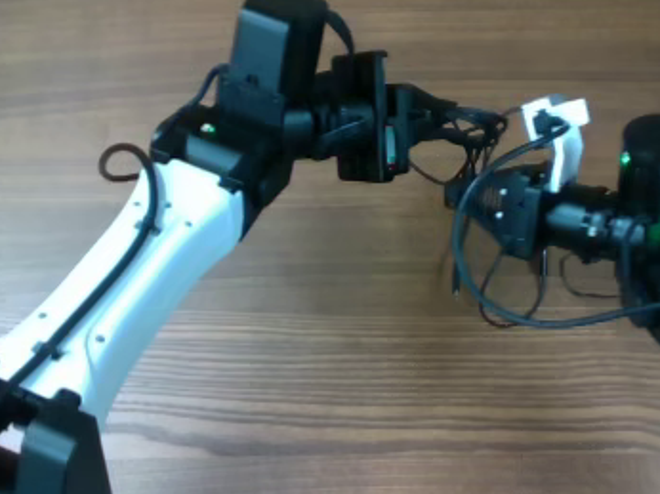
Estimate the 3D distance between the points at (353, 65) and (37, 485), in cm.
40.0
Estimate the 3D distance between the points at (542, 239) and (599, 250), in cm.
4.9
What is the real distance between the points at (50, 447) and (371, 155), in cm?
35.4
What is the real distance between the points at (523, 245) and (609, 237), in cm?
7.0
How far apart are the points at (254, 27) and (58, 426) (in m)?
0.28
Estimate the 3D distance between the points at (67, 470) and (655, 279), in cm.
42.3
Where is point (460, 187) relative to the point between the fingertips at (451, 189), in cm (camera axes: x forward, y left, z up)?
-1.3, -0.7, 0.1
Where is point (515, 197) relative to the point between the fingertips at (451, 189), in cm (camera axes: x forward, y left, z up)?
-5.5, -5.0, -1.0
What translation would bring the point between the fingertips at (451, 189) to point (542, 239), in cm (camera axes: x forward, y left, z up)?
-5.6, -7.2, -4.6
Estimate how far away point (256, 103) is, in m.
0.59
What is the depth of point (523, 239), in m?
0.71
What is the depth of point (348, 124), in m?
0.66
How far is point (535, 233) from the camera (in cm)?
70.9
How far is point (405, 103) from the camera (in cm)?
67.6
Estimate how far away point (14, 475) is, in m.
0.46
